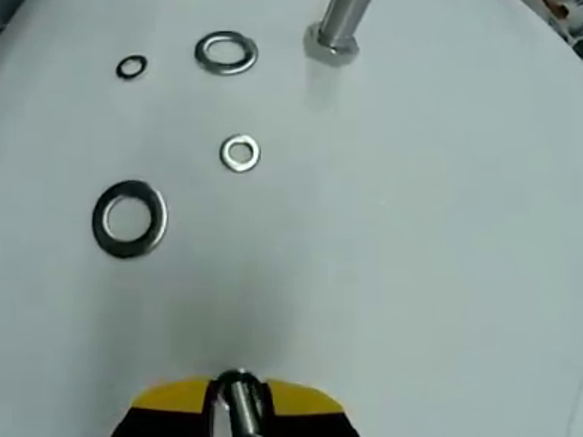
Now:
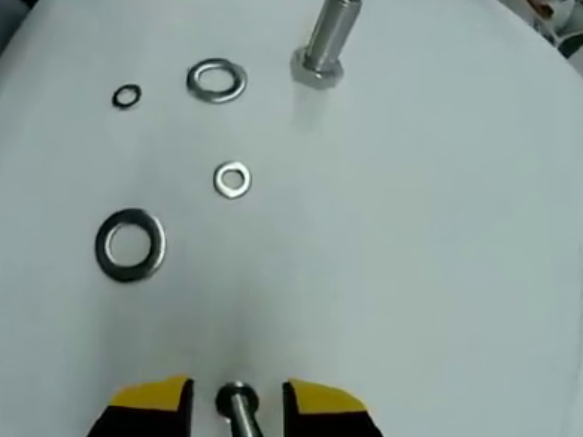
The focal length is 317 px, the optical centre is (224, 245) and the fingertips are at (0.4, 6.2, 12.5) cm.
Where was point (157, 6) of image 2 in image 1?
out of view
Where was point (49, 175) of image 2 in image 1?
[49, 147]
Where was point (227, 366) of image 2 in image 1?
[229, 350]
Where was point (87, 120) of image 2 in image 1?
[90, 92]
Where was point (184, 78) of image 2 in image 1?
[192, 49]
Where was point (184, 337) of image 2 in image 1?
[186, 319]
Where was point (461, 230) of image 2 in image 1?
[475, 219]
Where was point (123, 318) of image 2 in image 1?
[121, 296]
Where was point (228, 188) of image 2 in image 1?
[236, 162]
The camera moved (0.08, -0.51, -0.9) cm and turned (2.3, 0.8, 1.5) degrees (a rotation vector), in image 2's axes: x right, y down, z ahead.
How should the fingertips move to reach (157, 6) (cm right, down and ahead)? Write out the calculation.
Match in image 1: out of view, so can't triangulate
Depth by eye ≈ 18.6 cm
Right of the camera ≈ -5.1 cm
Down from the camera ≈ -18.1 cm
Offset = (right, down, depth) - fingertips = (-5.1, -18.1, 18.6) - (0.4, 6.2, 12.5) = (-5.5, -24.3, 6.1) cm
Would the fingertips close on that exact spot? no
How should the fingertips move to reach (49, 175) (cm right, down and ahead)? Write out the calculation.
Match in image 1: (49, 147)
Lens distortion: too large to triangulate
Depth by eye ≈ 15.6 cm
Right of the camera ≈ -9.8 cm
Down from the camera ≈ -4.0 cm
Offset = (right, down, depth) - fingertips = (-9.8, -4.0, 15.6) - (0.4, 6.2, 12.5) = (-10.2, -10.2, 3.1) cm
Would the fingertips close on that exact spot? no
